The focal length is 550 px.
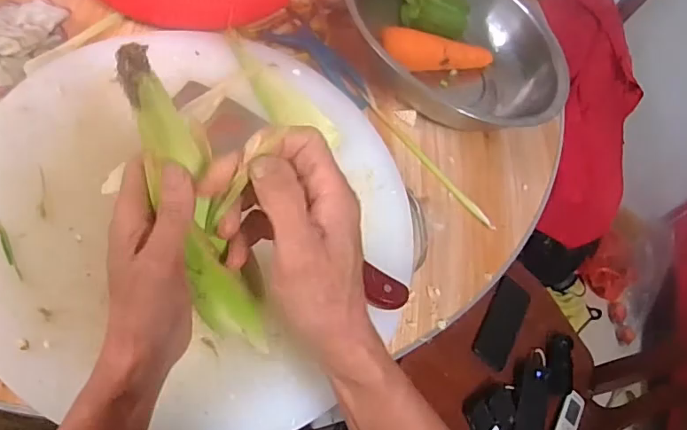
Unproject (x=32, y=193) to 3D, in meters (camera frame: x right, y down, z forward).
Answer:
(-0.263, -0.018, 0.411)

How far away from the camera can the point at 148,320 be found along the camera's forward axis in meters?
0.30

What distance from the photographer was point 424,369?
0.81 meters

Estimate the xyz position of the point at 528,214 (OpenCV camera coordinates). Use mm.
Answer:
(224, 1, 622)

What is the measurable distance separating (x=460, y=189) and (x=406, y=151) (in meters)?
0.07

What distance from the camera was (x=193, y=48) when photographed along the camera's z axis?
0.54 metres

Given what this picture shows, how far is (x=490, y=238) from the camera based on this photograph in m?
0.59

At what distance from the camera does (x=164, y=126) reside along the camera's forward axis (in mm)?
316

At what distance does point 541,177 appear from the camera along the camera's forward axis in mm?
658

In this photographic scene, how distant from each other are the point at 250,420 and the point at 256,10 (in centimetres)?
42.5

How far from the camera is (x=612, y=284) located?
58.67 inches

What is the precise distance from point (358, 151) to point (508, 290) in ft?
1.72

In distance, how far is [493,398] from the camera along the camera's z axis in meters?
0.84

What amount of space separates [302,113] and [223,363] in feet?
0.81

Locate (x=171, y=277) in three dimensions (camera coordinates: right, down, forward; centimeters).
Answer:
(-9.8, 3.6, 30.2)

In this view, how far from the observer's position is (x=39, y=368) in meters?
0.35
